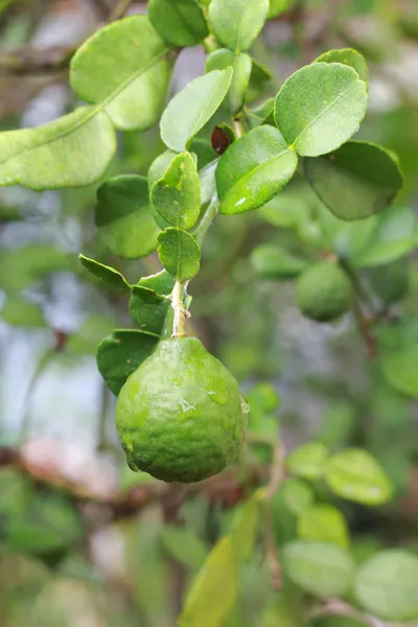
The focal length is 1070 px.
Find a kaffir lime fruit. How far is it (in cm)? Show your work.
Position in the image: (181, 414)
Edges: (181, 338), (181, 481)
Size in pixels = 481 − 338 = 143 px
Actual size ≈ 5.5 cm
Distance from the camera = focal length × actual size / size in pixels = 1070 × 5.5 / 143 = 41.2 cm
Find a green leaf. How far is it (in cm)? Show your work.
Position in the image: (123, 72)
Edges: (115, 21), (132, 129)
Size in pixels = √((132 − 115)² + (129 − 21)²) = 109 px
Actual size ≈ 5.0 cm
Distance from the camera = focal length × actual size / size in pixels = 1070 × 5.0 / 109 = 49.1 cm
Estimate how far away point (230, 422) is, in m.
0.419
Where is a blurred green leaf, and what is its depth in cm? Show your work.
Position in the image: (320, 108)
Edges: (288, 144), (353, 70)
Size in pixels = √((353 − 288)² + (144 − 70)²) = 98 px
Actual size ≈ 3.9 cm
Distance from the camera = focal length × actual size / size in pixels = 1070 × 3.9 / 98 = 42.6 cm
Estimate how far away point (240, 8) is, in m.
0.454
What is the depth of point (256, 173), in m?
0.423
